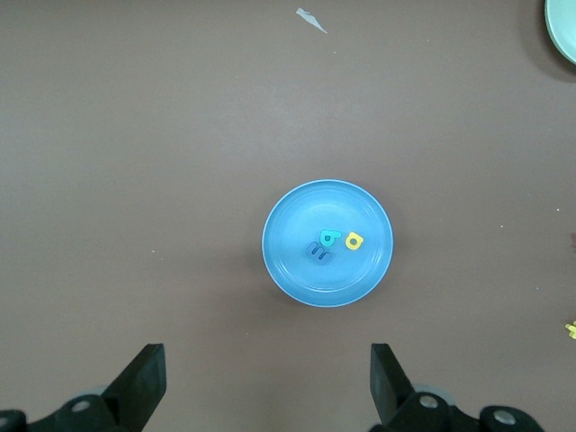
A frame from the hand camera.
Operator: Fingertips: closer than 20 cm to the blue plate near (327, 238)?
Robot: No.
